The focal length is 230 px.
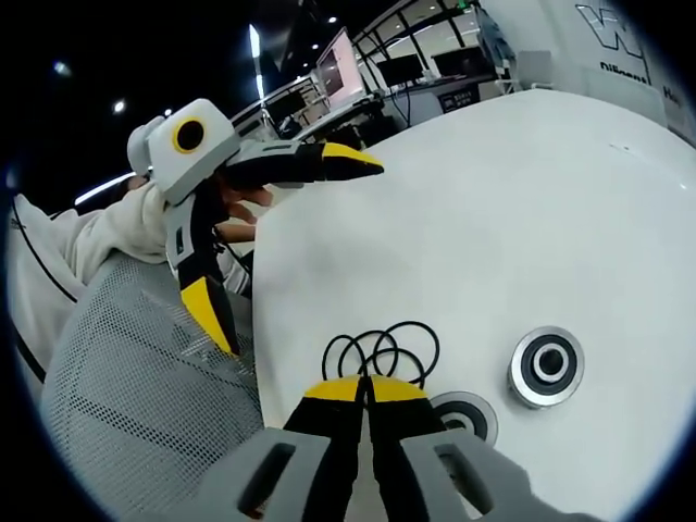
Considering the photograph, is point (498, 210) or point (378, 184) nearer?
point (498, 210)

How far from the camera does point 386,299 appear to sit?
0.563 ft

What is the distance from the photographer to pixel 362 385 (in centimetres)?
9.0

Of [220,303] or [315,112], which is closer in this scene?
[220,303]

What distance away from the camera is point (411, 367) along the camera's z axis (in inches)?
4.95

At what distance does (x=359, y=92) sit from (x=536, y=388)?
27.79 inches

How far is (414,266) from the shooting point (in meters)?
0.18

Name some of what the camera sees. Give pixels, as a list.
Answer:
- rings [382,347]

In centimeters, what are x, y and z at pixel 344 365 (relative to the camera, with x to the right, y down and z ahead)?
(-1.0, 6.7, 14.6)

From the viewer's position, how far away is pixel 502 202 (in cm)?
18.5

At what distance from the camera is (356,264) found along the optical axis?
0.712 feet

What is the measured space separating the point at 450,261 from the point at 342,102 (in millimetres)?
726

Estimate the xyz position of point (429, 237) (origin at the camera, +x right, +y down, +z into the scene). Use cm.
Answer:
(6.2, -2.6, 19.9)

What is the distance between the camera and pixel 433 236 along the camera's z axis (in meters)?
0.20

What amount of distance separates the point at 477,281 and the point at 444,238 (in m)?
0.06

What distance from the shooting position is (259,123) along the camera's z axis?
4.22 m

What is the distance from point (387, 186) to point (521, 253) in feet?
0.70

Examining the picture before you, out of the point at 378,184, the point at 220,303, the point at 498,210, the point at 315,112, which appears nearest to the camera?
the point at 220,303
